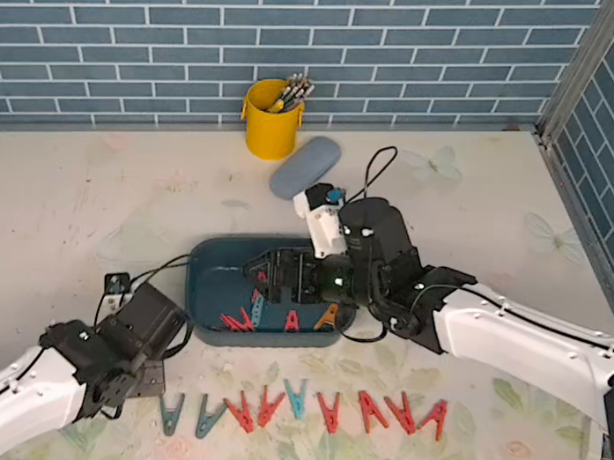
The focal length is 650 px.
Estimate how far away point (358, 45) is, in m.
1.126
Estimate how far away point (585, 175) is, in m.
1.178
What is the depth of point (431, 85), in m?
1.195
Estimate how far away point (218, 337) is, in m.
0.948
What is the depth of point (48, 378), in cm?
55.4
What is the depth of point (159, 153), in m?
1.198
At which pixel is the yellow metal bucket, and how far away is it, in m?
(272, 135), 1.170 m
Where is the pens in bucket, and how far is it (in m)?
(298, 88), 1.057 m
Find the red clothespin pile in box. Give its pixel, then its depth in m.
(293, 320), 0.961 m
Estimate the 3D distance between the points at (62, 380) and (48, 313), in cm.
45.0
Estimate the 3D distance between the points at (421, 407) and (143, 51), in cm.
72.3
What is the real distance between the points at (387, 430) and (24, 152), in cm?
77.6
